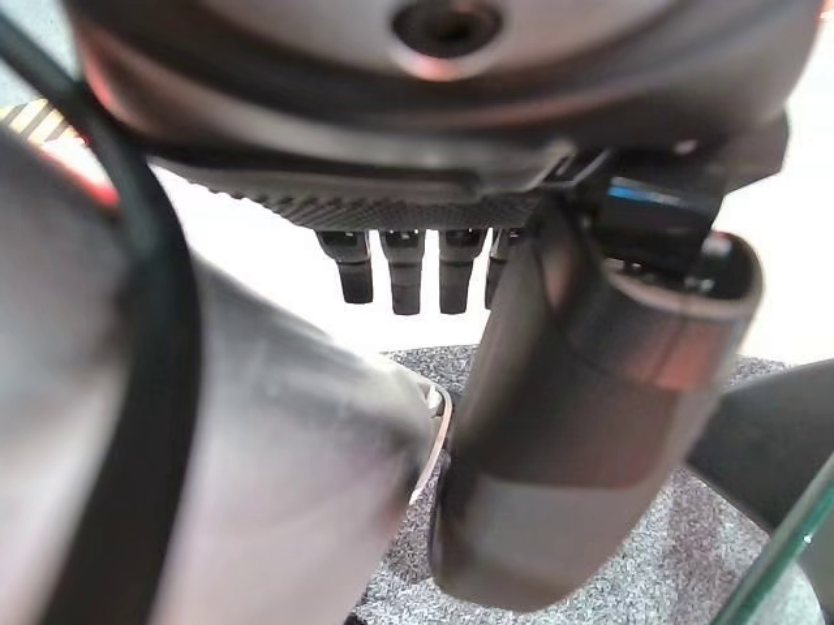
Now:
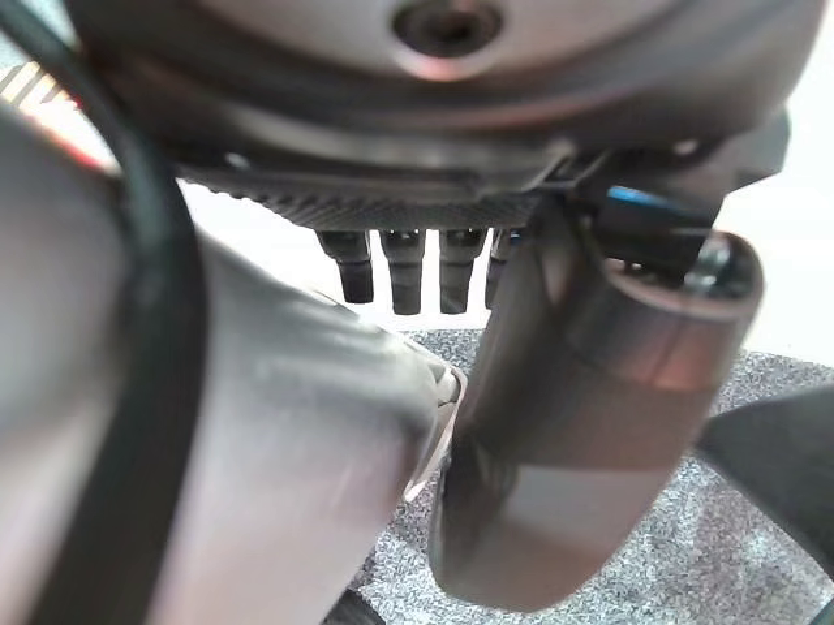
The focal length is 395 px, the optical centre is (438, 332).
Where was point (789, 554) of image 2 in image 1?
[753, 536]
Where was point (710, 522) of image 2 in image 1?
[680, 512]
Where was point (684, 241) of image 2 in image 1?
on the gripper
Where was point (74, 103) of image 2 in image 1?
moved
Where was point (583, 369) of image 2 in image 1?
on the gripper
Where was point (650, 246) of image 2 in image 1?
on the gripper
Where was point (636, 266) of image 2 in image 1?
on the gripper
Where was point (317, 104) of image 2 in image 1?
on the gripper
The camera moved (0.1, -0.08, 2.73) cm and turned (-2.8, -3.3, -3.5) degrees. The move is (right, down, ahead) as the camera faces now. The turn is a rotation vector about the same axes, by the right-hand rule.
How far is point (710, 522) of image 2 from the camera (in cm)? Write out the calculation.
Same point in image 1: (680, 512)
Lens distortion: small
With the camera's turn undone = (680, 512) rotated by (2.8, 3.3, 3.5) degrees = (695, 510)
Shift in x = 695 − 710 = -15 px
Pixels from centre = 695 − 438 = 257 px
Depth = (focal length × move right − pixels from centre × move ahead) / shift = (395 × 0.1 − 257 × 2.73) / (-15) = (39.5 − 701.61) / (-15) = -662.11 / (-15) = 44.1 cm
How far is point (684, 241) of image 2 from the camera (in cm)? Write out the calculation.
Same point in image 1: it moves with the camera, so can't triangulate
Estimated depth ≈ 5.6 cm
